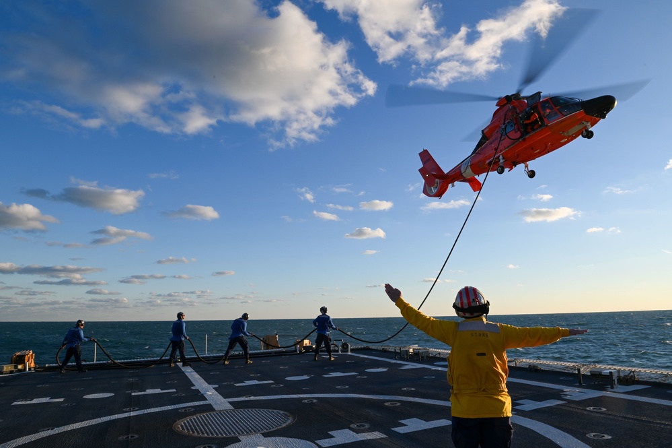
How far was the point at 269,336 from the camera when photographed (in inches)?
875

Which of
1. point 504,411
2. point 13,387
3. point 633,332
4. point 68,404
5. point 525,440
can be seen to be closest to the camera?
point 504,411

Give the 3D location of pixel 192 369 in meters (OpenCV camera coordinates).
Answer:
(-5.49, 5.54, 15.95)

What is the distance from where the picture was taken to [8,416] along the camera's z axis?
29.4ft

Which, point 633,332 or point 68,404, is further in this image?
point 633,332

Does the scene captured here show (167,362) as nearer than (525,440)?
No

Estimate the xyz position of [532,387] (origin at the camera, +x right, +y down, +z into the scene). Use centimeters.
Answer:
(503, 419, 1072)

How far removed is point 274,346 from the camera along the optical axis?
2016 cm

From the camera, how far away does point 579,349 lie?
49.1 m

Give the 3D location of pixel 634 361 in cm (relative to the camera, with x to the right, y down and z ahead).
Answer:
(2762, 1269, 3869)

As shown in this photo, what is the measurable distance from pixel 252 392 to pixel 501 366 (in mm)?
8509

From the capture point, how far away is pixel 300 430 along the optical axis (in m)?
7.42

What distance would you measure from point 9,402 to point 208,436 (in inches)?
267

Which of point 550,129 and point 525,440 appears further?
point 550,129

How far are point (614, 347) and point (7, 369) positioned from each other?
2322 inches

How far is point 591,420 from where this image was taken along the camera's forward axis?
7.57 m

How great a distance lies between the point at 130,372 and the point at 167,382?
3.57 m

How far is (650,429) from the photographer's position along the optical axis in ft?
22.8

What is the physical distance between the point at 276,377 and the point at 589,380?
9.07m

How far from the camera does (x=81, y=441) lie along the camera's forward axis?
7.10 meters

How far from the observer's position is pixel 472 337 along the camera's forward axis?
403 cm

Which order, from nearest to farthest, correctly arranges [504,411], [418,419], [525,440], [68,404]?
[504,411], [525,440], [418,419], [68,404]

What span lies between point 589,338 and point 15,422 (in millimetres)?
76490
